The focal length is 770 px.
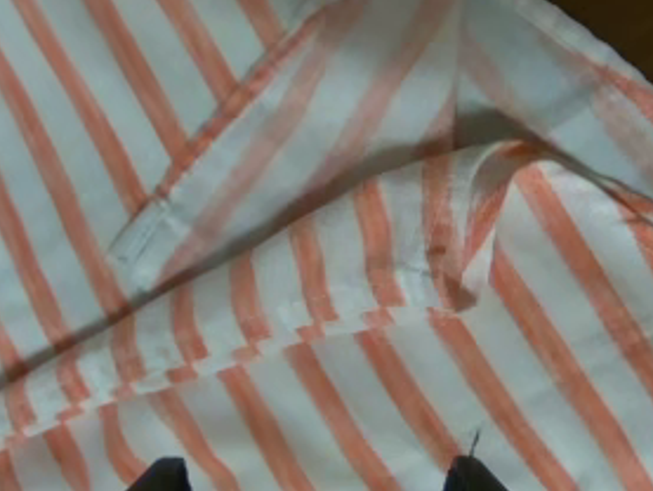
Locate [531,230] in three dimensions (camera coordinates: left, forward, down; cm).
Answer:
(-6.0, 22.3, -0.4)

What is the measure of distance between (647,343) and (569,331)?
0.022m

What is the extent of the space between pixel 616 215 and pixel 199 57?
13.5cm

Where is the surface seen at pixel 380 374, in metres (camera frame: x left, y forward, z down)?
(-0.016, 0.232, 0.039)

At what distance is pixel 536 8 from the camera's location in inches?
8.73

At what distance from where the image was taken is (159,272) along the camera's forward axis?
9.63 inches

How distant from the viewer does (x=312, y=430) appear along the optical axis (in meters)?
0.235

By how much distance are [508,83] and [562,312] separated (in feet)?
0.225

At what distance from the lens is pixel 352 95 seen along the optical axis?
228 mm

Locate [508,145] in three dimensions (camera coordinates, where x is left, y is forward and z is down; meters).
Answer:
(-0.052, 0.218, -0.029)

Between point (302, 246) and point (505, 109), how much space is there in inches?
2.83

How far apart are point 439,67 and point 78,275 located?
13.3cm

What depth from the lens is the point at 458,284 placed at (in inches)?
8.36

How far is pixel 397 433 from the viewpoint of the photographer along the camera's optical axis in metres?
0.231

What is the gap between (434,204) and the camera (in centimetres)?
21.0

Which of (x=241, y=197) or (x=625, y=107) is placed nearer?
(x=625, y=107)

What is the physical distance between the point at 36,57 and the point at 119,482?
0.141m

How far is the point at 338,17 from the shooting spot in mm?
226

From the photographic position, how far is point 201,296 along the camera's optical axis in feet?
0.758
